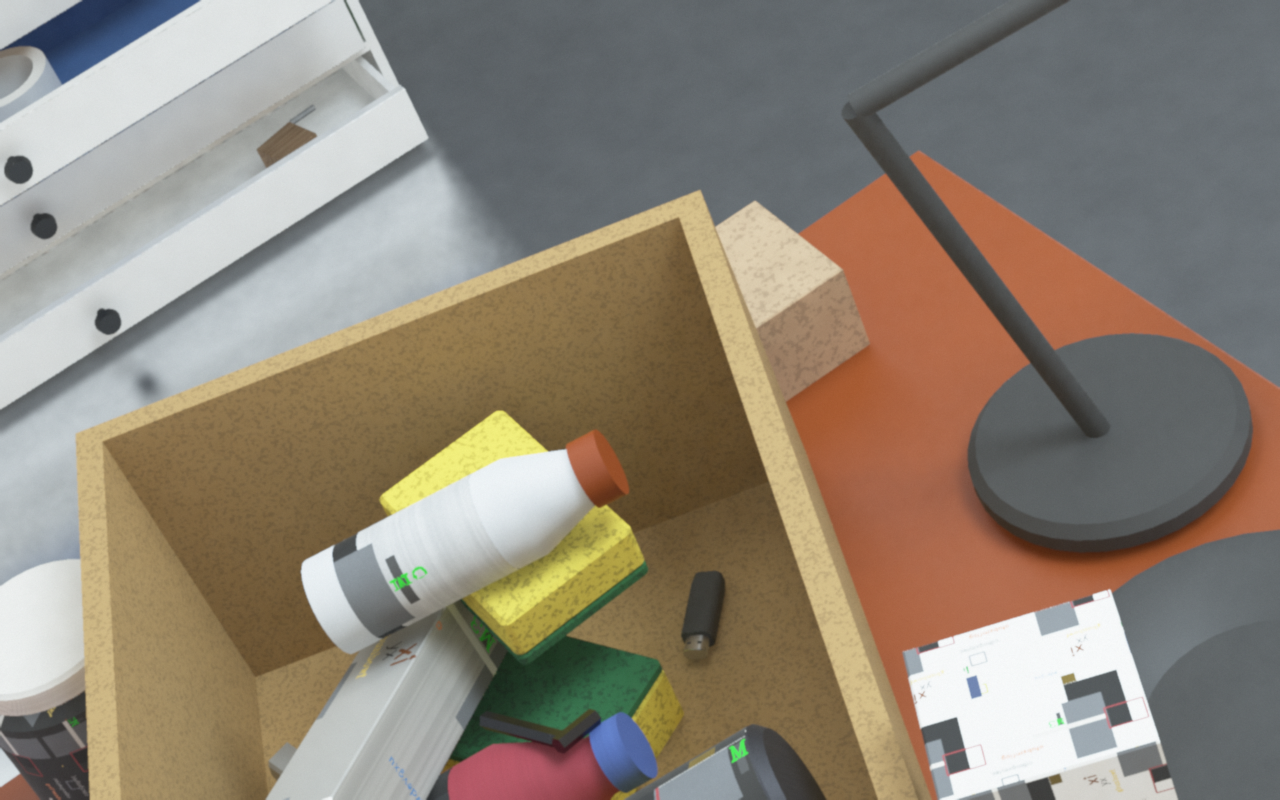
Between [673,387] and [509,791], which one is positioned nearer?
[509,791]

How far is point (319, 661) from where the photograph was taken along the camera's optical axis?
129.4 cm

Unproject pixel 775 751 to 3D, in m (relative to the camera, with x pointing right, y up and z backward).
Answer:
(0.049, -0.127, -0.968)

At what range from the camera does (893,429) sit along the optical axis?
128.5cm

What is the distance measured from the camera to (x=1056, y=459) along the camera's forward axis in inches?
47.67

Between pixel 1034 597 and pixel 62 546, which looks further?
pixel 62 546

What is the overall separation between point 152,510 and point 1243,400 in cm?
49.5

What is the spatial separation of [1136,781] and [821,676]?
0.335 metres

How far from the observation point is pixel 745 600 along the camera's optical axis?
1.232 meters

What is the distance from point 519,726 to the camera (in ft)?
3.597

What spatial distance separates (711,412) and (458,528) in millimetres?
188

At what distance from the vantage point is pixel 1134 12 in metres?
2.661

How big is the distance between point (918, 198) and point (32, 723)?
0.453 metres

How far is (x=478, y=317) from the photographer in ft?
3.897

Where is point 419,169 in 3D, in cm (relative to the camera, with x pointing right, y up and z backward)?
(-23.5, 24.6, -286.5)

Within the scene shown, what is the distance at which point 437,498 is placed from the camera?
1.113 meters
